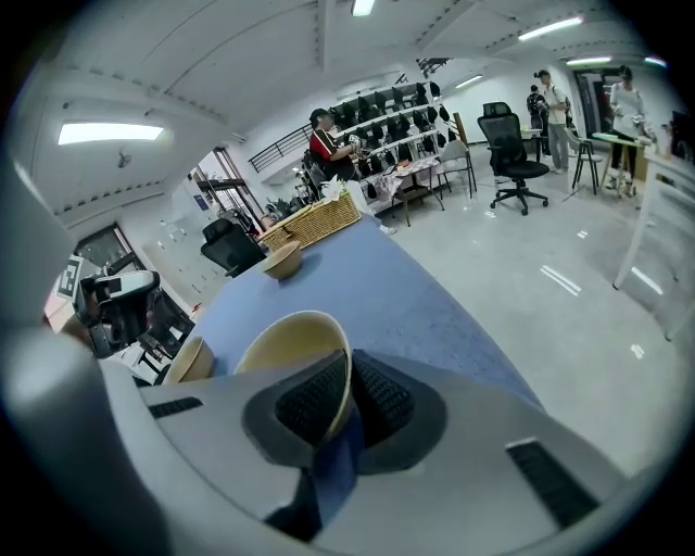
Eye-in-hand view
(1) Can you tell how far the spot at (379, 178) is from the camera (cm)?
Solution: About 196.7 cm
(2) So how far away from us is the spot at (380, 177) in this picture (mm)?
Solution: About 1934 mm
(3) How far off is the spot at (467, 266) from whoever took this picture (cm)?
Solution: About 113.0 cm
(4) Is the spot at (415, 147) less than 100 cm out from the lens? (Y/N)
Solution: N
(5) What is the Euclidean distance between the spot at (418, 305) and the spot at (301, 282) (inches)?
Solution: About 9.3 in
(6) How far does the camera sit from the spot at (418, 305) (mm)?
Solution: About 164 mm
